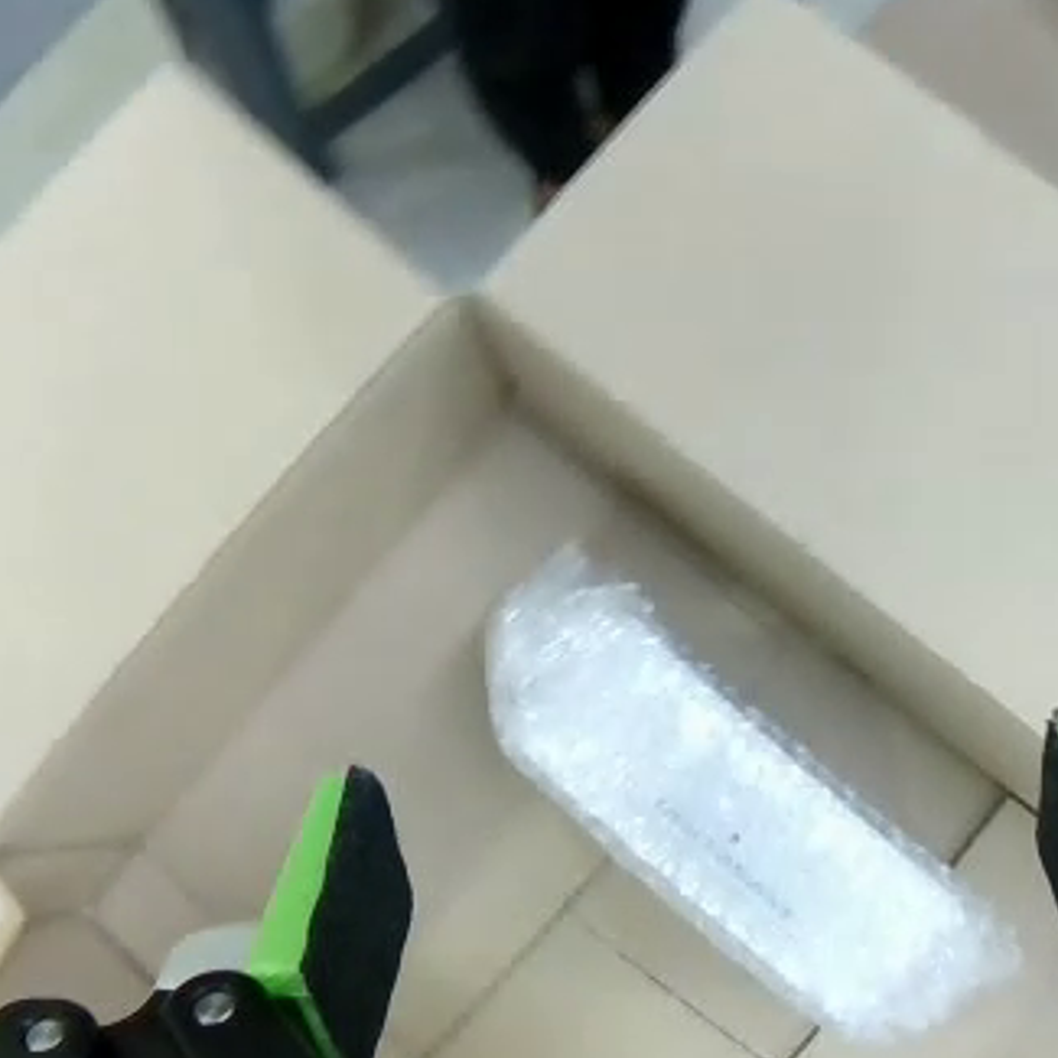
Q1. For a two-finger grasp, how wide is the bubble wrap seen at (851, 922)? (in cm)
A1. That'd be about 5.4cm.

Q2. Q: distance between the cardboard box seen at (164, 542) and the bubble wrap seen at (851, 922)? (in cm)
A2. Just about 21.1cm.

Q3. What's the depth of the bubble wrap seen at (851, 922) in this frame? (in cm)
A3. 29.9cm, roughly.

